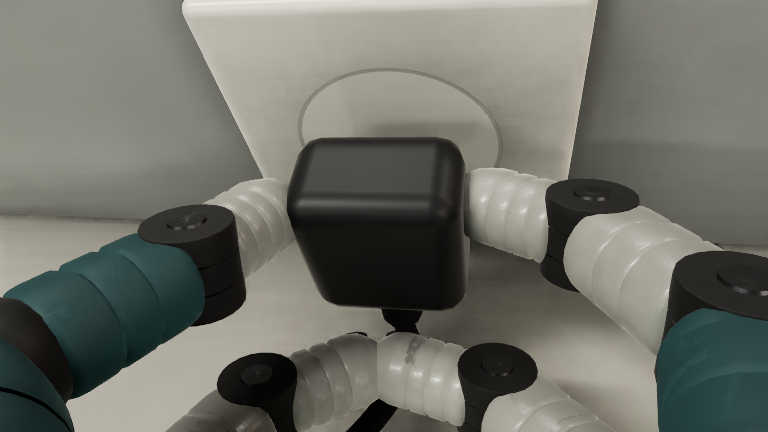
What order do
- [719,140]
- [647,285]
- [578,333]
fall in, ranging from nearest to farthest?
[647,285] < [719,140] < [578,333]

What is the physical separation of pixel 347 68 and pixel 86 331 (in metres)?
0.076

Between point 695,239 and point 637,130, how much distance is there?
0.061 metres

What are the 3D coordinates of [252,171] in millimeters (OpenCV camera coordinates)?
(-40, -14, 183)

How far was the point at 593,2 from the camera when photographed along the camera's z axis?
11.0 centimetres

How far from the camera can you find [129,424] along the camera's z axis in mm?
176

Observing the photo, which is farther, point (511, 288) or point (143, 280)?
point (511, 288)

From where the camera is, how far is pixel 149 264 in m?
0.091

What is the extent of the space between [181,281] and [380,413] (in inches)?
2.87

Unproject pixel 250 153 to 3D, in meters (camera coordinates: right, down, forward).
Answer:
(-0.039, -0.018, 0.176)

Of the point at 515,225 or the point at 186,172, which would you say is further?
the point at 186,172

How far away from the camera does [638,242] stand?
0.091 meters

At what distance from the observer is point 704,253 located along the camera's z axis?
85 millimetres

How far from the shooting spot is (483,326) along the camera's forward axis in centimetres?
17.7

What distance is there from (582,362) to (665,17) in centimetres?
9.3

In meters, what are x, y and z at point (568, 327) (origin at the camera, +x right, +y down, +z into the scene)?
(0.053, 0.032, 0.173)

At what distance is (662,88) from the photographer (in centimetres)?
13.4

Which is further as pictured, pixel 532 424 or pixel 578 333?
pixel 578 333

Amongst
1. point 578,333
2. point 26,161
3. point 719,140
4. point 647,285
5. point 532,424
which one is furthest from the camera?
point 26,161

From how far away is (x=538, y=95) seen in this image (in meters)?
0.129

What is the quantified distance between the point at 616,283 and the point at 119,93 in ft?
0.444

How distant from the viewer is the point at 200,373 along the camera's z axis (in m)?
0.182
